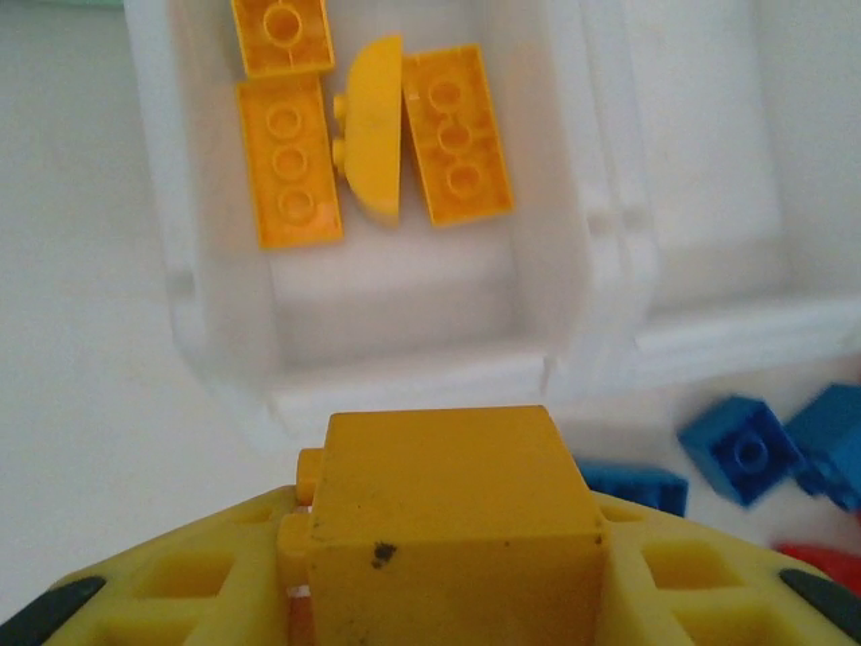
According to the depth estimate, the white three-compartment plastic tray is 0.224 m from the camera.
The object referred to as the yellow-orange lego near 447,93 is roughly 0.064 m long.
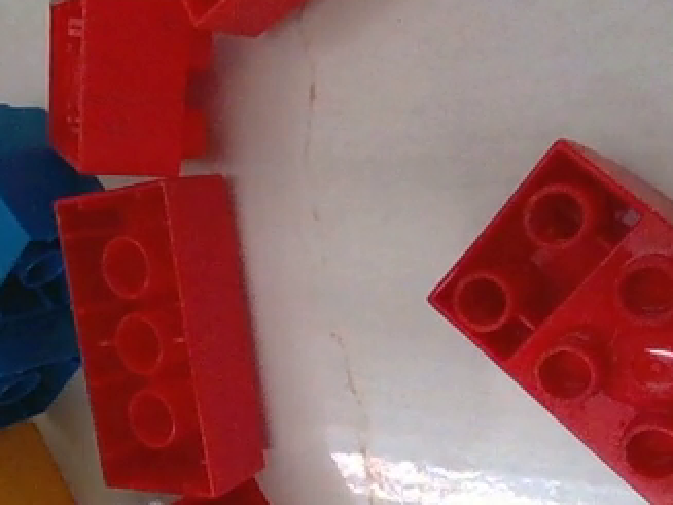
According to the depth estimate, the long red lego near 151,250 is 0.160 m from the camera.
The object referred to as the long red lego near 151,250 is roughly 0.063 m long.
